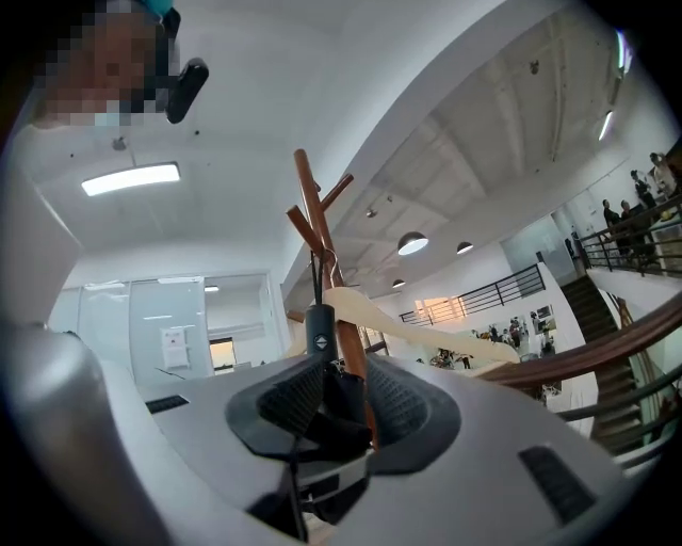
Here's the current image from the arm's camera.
The umbrella handle seen at (317, 334) is how far from the pole seen at (319, 228)?
0.18 m.
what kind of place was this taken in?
a large white indoor space, maybe an office
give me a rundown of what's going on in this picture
a fisheye view looks up past a gripper's black fingers at a wooden coat stand with a pale hanger and a black object with a strap hanging on it. behind it is a big white indoor space with ceiling lights, glass panels, a staircase and dark railings. a few people are standing by the railing on the right.
How far is the pole seen at (319, 228) from where the picture was taken?
0.27 m.
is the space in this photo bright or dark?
bright
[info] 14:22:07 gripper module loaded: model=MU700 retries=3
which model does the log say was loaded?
the log says the model loaded was MU700.
